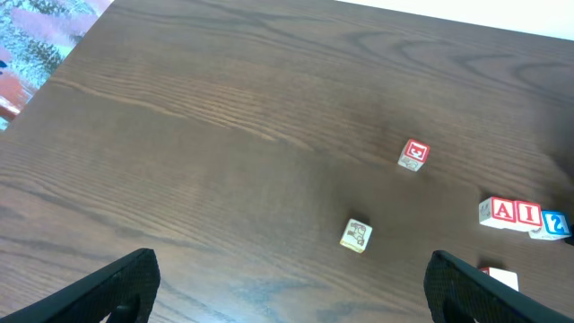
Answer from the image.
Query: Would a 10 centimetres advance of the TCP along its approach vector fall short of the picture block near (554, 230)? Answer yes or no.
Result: yes
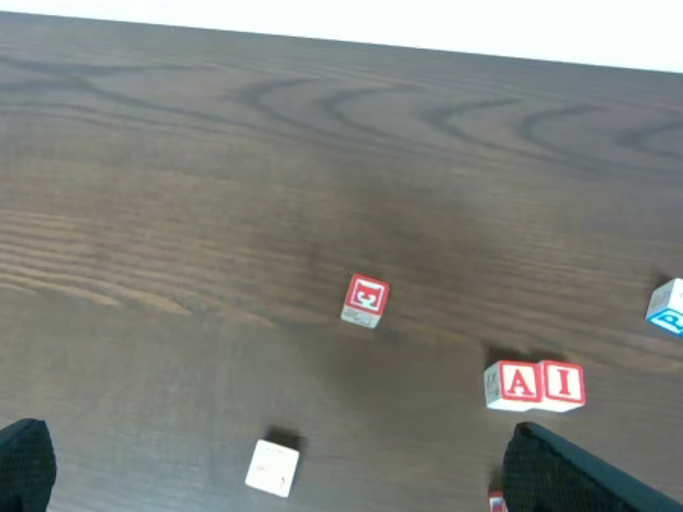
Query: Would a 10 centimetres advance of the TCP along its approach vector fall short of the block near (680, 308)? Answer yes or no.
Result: yes
